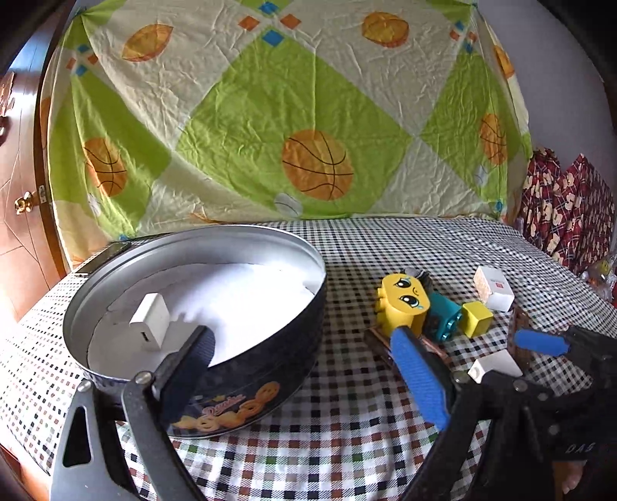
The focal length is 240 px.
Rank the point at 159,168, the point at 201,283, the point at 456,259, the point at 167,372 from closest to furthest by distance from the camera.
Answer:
the point at 167,372, the point at 201,283, the point at 456,259, the point at 159,168

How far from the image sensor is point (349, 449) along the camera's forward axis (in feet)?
0.370

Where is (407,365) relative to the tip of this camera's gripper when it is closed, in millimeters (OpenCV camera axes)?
(47, 11, -40)

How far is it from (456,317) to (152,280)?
14.53 inches

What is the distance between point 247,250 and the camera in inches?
12.65

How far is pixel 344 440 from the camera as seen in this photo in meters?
0.120

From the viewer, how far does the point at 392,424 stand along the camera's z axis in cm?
12.6

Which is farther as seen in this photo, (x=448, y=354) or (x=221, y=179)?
(x=221, y=179)

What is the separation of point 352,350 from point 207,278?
21.4 cm

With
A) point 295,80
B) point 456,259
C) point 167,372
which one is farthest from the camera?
point 295,80

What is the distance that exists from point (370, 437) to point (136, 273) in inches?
12.82

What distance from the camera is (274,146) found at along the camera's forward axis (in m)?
0.436

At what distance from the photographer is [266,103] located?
389 millimetres

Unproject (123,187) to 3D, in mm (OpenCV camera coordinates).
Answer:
(-418, -178, 418)

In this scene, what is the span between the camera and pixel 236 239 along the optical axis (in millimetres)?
316

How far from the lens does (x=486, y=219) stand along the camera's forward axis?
51.1 centimetres

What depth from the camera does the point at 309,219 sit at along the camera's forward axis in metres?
0.542

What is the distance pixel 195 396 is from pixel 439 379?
0.369ft

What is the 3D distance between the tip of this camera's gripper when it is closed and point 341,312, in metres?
0.123

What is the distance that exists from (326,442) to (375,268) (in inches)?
10.05

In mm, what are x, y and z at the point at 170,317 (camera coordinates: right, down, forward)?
(-146, 60, 229)

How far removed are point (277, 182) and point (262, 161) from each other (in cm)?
5.7

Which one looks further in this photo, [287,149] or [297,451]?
[287,149]

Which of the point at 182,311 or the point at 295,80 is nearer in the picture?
the point at 182,311

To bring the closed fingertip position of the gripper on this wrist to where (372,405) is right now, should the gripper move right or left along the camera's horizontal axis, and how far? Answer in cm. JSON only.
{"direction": "right", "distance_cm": 5.1}

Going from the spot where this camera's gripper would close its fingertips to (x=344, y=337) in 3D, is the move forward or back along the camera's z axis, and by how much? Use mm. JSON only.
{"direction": "forward", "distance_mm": 81}

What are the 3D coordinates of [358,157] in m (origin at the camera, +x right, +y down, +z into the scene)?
(0.122, -0.230, 0.463)
